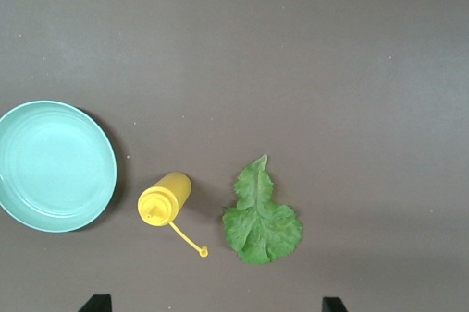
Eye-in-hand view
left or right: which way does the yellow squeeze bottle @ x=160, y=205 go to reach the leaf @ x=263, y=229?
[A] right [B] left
[A] right

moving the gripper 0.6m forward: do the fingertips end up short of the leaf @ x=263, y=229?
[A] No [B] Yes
[A] No

